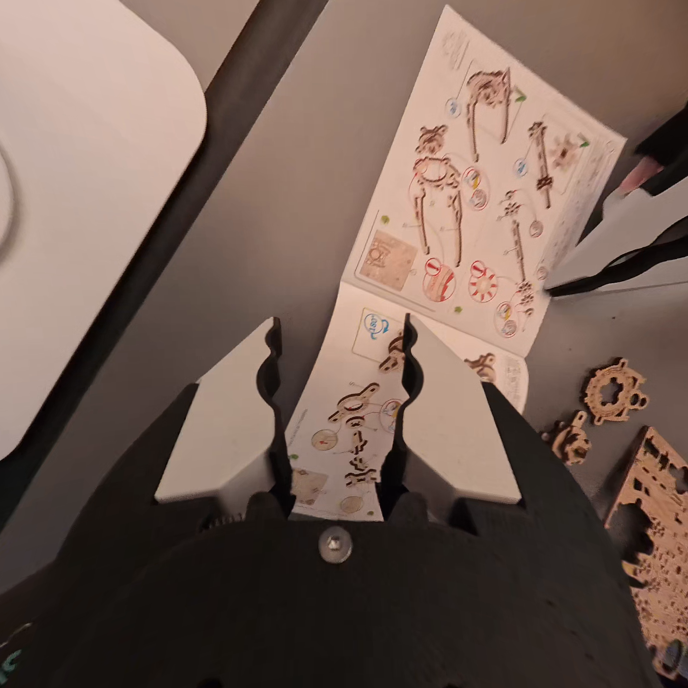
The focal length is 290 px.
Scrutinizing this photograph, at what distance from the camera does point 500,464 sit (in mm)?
67

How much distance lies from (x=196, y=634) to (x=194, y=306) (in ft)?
0.456

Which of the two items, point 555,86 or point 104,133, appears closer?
point 104,133

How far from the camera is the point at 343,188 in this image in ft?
0.517

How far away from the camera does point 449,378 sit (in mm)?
93

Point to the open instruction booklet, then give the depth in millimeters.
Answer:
(484, 186), 175 millimeters

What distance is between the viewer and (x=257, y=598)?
0.044m

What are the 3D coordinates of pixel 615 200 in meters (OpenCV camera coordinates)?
(0.167, -0.089, 0.178)

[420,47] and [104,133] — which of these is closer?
[104,133]

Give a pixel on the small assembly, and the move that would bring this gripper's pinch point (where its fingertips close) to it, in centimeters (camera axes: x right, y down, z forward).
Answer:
[569, 439], offset (15.9, 8.1, 5.0)

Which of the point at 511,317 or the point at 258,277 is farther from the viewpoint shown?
the point at 511,317

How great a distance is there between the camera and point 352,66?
14.8 cm

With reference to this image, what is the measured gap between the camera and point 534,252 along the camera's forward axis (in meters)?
0.190

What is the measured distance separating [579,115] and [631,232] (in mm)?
89

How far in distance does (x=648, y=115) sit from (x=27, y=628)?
0.384 metres

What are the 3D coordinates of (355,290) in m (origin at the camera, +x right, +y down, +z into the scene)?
(0.007, -0.031, 0.167)

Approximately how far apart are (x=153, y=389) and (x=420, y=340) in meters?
0.141

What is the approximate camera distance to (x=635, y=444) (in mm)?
242

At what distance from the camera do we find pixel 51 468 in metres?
0.150
